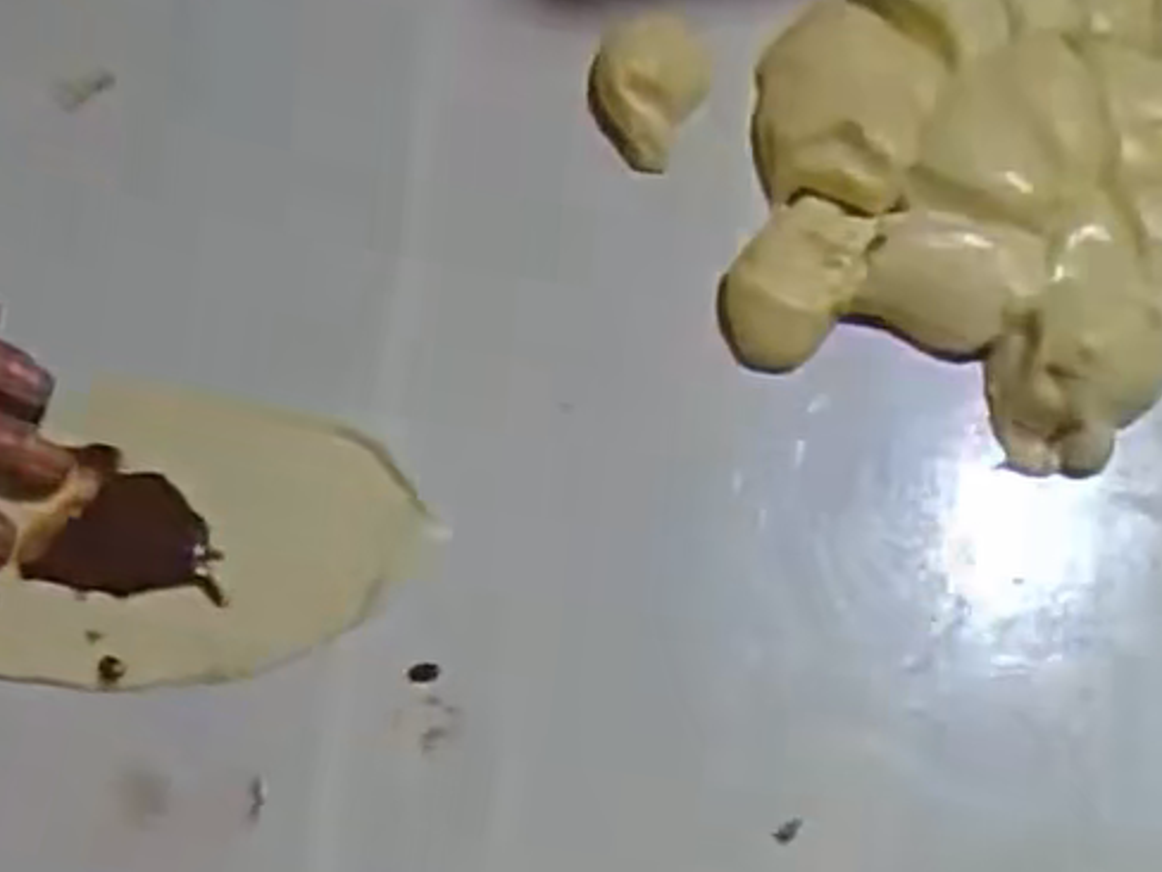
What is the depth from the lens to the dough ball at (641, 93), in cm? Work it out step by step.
Opposite edges: (650, 12), (650, 174)
Actual size across the line of sight ≈ 5.4 cm
Size in the image = 174 - 12 = 162 px
Focal length ≈ 1500 px
Depth = focal length * actual size / size in the image = 1500 * 5.4 / 162 = 50.0 cm
